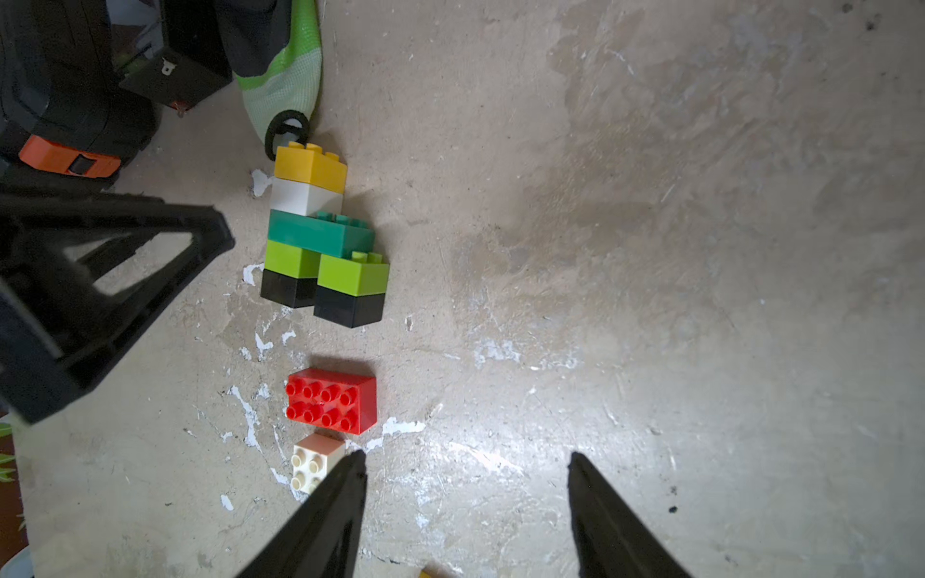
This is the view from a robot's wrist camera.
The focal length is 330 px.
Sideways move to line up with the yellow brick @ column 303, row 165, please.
About 102 millimeters left, I think.

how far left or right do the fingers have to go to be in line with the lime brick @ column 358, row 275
Looks like 63 millimeters left.

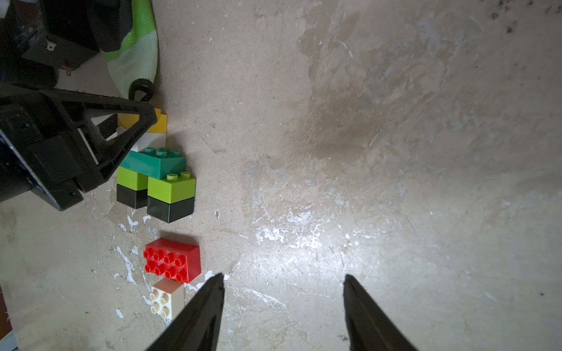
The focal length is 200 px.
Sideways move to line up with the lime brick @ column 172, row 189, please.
About 104 millimeters left, I think.

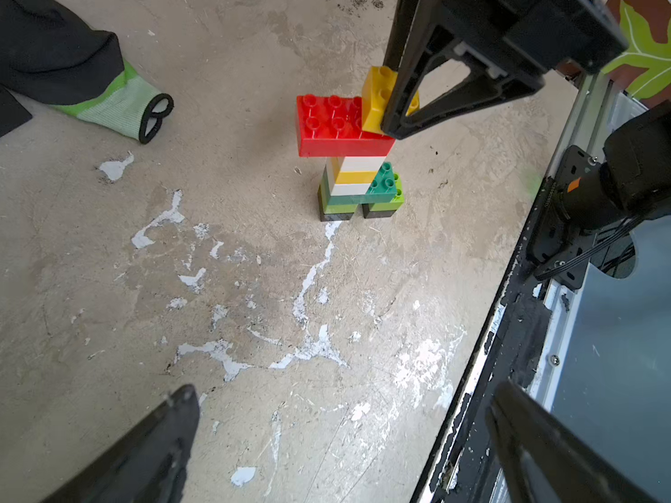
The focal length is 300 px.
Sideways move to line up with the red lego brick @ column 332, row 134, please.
About 12 millimeters left, I think.

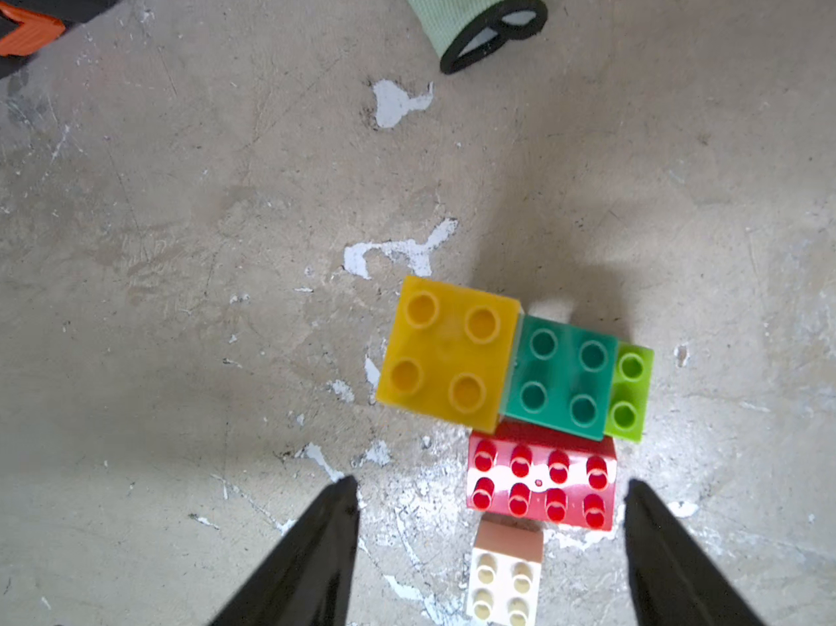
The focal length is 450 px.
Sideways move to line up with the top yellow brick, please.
About 11 millimeters left, I think.

